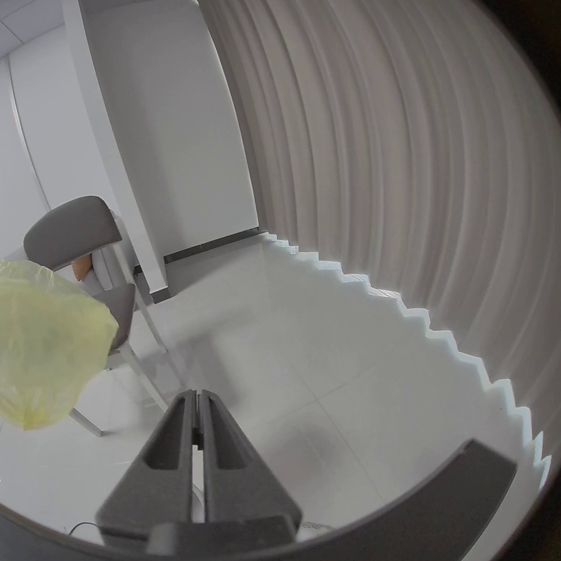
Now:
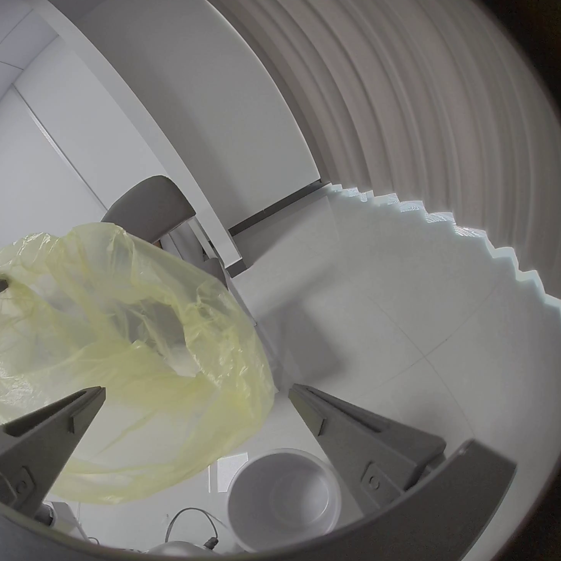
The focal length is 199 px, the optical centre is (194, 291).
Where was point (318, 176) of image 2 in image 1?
[257, 224]
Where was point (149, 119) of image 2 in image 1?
[110, 136]
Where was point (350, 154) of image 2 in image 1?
[287, 210]
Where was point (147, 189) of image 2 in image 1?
[79, 209]
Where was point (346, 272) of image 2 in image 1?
[257, 315]
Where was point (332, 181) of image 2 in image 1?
[269, 230]
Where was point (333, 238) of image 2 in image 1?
[254, 282]
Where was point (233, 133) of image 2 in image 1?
[188, 168]
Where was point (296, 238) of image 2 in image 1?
[222, 277]
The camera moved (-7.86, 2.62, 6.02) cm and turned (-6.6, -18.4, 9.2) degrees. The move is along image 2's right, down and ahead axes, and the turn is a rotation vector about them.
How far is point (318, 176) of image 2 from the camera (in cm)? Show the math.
Match in image 1: (257, 224)
Lens distortion: too large to triangulate
Depth by eye ≈ 160.3 cm
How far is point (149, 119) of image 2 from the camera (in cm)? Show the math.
Match in image 1: (110, 136)
Lens distortion: too large to triangulate
Depth by eye ≈ 89.4 cm
